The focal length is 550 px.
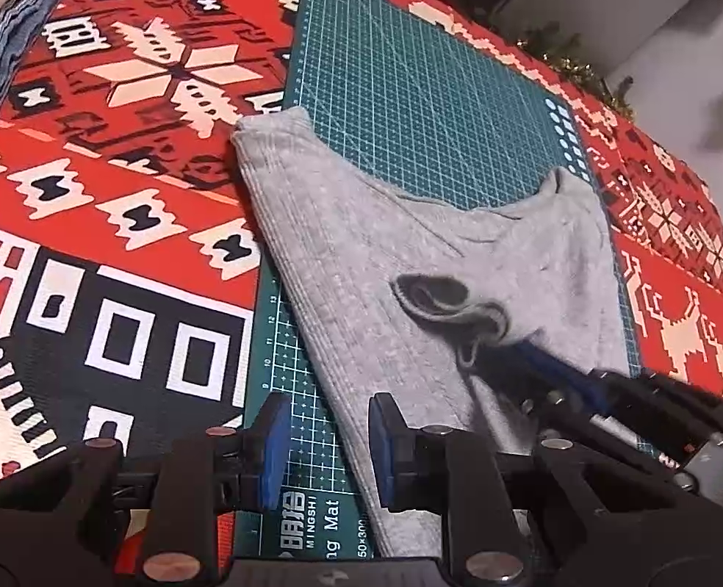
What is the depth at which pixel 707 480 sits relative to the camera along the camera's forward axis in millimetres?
159

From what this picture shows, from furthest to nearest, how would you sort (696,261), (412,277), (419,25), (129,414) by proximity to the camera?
(696,261) > (419,25) > (412,277) > (129,414)

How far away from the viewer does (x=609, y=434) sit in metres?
0.184

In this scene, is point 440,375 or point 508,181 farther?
point 508,181

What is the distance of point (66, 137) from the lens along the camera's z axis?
0.725 ft

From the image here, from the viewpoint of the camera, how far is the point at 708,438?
0.589ft

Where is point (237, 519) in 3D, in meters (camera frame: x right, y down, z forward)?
(-0.046, 0.086, 0.192)

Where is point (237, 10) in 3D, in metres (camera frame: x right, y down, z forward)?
(-0.080, -0.187, 0.321)

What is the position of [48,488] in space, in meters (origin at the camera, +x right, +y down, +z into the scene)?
(-0.051, 0.033, 0.075)

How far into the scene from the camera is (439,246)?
0.285 m

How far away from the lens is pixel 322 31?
353mm

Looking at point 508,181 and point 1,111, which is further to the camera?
point 508,181

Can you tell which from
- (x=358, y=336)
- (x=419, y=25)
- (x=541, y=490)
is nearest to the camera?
(x=541, y=490)

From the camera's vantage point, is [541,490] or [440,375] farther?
[440,375]

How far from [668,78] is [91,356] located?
195.9 cm

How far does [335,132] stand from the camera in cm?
31.1

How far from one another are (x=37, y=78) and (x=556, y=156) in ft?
1.312

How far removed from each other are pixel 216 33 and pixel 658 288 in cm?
42.0

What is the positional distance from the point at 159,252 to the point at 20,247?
6.1 cm

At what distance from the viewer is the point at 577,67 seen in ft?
5.155

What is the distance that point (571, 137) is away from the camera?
0.480 m

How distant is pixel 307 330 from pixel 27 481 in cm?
16.3

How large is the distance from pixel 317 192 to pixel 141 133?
92mm
